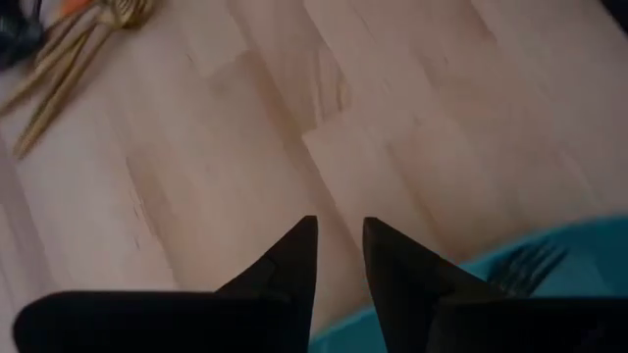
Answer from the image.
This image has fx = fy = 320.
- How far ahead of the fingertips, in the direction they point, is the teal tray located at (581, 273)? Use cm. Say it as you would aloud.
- Five centimetres
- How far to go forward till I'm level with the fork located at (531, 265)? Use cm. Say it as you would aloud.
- Six centimetres
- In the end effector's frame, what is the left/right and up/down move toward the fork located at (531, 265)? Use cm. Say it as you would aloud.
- Twelve centimetres to the right; six centimetres down
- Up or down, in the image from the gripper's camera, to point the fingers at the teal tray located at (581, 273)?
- Down
